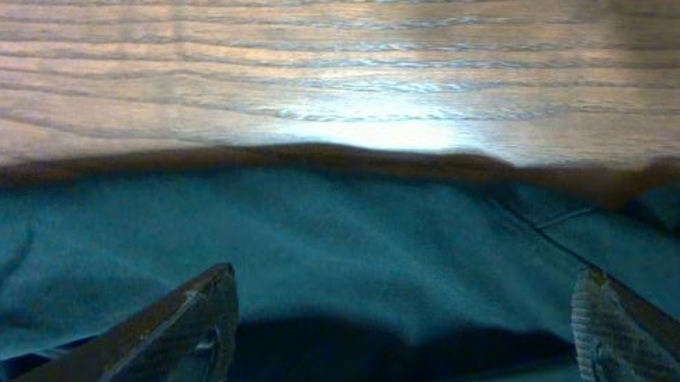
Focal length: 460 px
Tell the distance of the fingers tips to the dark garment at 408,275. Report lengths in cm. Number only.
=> 7.5
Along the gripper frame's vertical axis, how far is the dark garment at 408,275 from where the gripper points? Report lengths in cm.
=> 4.6 down
